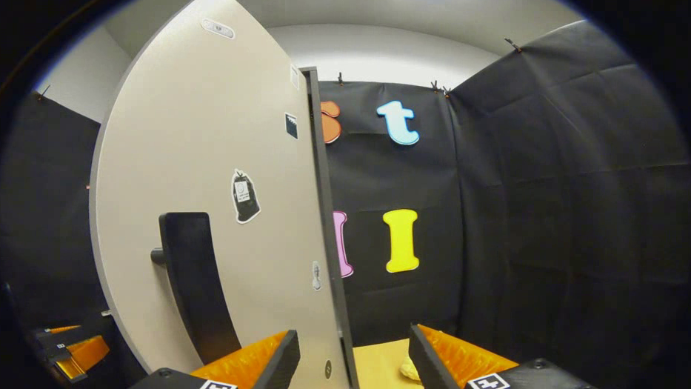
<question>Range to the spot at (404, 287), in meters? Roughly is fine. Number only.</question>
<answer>0.28</answer>
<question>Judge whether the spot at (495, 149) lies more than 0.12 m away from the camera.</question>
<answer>yep</answer>
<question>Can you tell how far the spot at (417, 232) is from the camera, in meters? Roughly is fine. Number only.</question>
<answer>0.29</answer>
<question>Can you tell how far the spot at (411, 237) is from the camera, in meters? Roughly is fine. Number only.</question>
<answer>0.29</answer>
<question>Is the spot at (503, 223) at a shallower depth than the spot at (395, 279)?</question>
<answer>yep</answer>
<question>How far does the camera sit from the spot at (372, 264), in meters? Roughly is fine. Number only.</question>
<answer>0.28</answer>
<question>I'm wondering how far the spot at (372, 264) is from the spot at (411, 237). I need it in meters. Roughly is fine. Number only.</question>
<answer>0.06</answer>
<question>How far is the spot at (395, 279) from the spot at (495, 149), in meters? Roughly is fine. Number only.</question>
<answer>0.23</answer>
